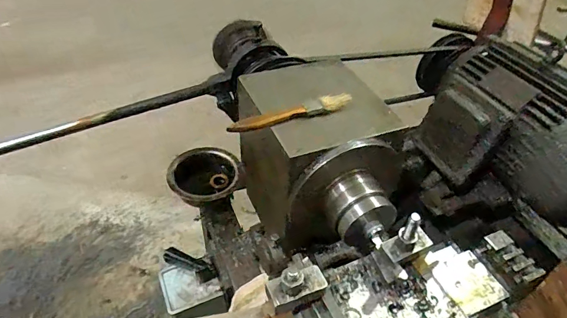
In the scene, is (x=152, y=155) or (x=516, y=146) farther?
(x=152, y=155)

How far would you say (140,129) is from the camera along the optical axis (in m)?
1.756

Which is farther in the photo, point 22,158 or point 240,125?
point 22,158

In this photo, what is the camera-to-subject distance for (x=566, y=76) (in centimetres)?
57.4

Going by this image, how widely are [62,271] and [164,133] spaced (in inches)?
26.70

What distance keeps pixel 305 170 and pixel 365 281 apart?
0.133 meters

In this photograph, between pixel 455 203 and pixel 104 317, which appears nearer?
pixel 455 203

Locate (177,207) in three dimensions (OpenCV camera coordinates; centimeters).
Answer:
(-43.2, 19.8, 162.0)

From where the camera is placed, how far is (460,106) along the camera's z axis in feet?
1.921

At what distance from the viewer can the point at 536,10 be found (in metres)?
0.788

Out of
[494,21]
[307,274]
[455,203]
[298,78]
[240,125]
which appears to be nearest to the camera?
[307,274]

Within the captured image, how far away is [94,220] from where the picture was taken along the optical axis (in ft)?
5.200

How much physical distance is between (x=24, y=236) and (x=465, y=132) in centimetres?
158.0

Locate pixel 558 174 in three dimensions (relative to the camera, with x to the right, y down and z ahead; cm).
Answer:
(37.9, 2.1, 53.8)

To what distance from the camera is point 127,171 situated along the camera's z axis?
1829 mm

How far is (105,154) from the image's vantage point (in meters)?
1.779

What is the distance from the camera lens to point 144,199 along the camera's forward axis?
64.91 inches

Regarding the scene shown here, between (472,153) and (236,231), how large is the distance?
1.367 feet

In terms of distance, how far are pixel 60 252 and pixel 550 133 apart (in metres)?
1.576

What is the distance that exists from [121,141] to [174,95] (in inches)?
49.33

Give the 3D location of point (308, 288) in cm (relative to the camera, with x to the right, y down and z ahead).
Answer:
(2.3, 12.0, 36.5)

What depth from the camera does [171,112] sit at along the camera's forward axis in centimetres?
173.6

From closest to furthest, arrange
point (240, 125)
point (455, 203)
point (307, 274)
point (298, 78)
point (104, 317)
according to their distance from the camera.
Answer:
point (307, 274)
point (240, 125)
point (298, 78)
point (455, 203)
point (104, 317)
